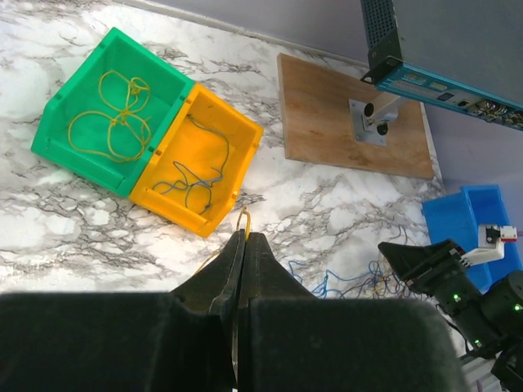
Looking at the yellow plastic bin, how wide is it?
11.7 centimeters
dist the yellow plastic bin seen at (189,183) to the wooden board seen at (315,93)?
33.6 centimeters
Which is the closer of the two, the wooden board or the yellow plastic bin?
the yellow plastic bin
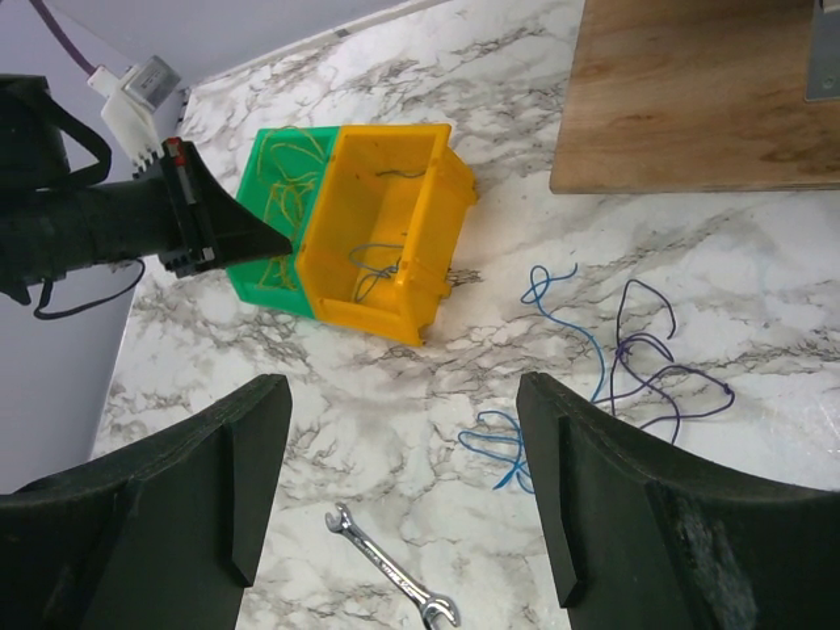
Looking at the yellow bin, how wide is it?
13.1 centimeters
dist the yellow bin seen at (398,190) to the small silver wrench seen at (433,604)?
37.7 centimeters
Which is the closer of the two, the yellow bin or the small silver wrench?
the small silver wrench
